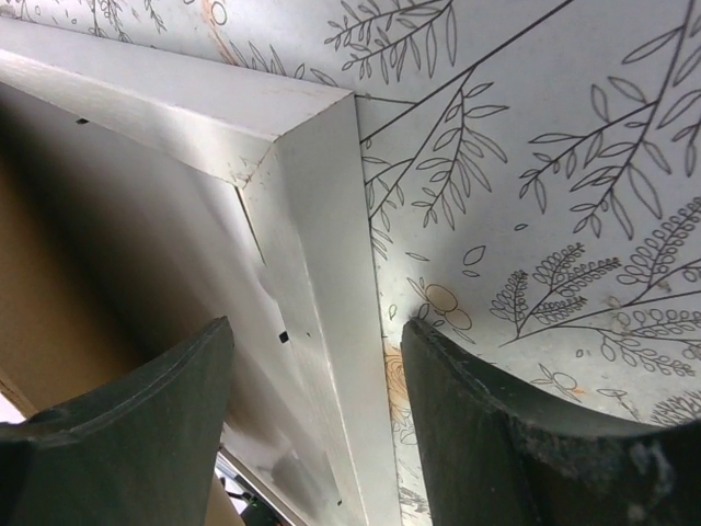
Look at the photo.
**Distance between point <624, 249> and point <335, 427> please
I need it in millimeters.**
It's about 119 millimeters.

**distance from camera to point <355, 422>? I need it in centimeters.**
17.2 centimeters, roughly.

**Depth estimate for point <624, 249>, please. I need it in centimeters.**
The camera is 8.9 centimeters from point <624, 249>.

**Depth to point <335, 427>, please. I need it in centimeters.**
About 17.3 centimeters.

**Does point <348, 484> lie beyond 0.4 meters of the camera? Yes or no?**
no

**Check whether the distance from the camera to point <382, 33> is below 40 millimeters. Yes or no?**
no

